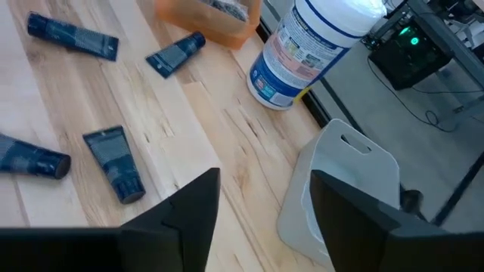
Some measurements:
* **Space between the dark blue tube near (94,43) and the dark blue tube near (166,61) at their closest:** 4.1 centimeters
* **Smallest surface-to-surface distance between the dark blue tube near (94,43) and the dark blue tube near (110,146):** 11.6 centimeters
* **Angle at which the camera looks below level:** 53 deg
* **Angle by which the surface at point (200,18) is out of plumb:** 3 deg
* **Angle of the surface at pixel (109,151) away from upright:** 73 deg
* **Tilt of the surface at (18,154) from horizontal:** 16 deg
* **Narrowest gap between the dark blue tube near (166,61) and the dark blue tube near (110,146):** 11.2 centimeters
